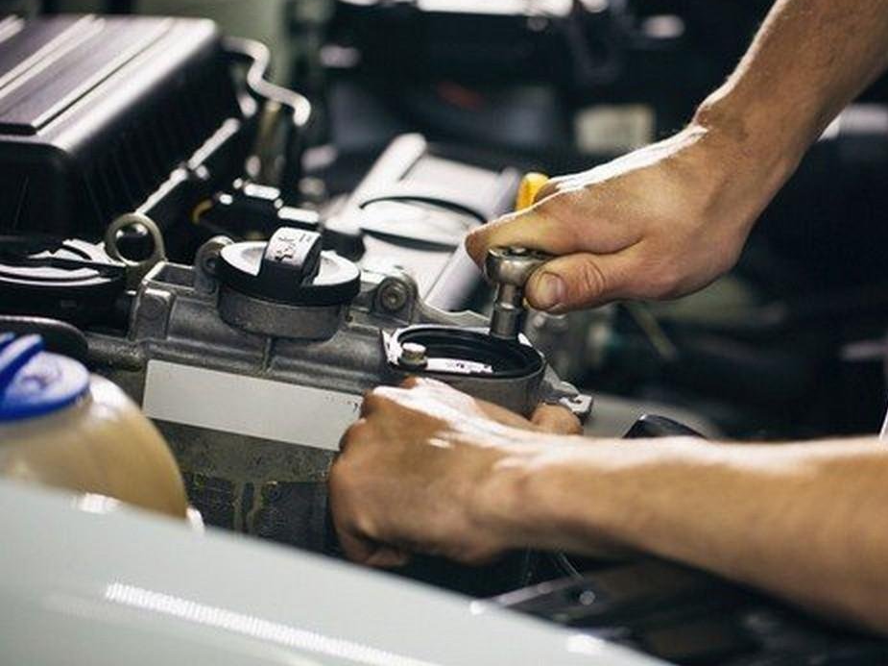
Query: how far behind the oil filler cap at pixel (x=289, y=270), depth-wise, is pixel (x=177, y=220) in metres? Answer in a sentence.
Result: Pixel (x=177, y=220) is more remote from the camera than the oil filler cap at pixel (x=289, y=270) by 0.29 m.
Query: Which one's nearer, pixel (x=93, y=547) or pixel (x=184, y=172)? Answer in a sentence.
Result: Between pixel (x=93, y=547) and pixel (x=184, y=172), the one closer to the camera is pixel (x=93, y=547).
Query: How far apart are the oil filler cap at pixel (x=289, y=270) and pixel (x=177, y=220) in real space, point to point in metres? Answer in a sentence.
Result: Taking depth into account, the oil filler cap at pixel (x=289, y=270) and pixel (x=177, y=220) are 0.31 m apart.
Query: What is the distance between the camera and pixel (x=577, y=487) in metres? Answer in a sentence.
Result: Along the camera's viewing axis, pixel (x=577, y=487) is 1.35 m out.
Query: How far is pixel (x=577, y=487) to pixel (x=184, y=172) in metres? Answer in a sentence.
Result: Going straight from pixel (x=577, y=487) to pixel (x=184, y=172) covers 0.59 m.
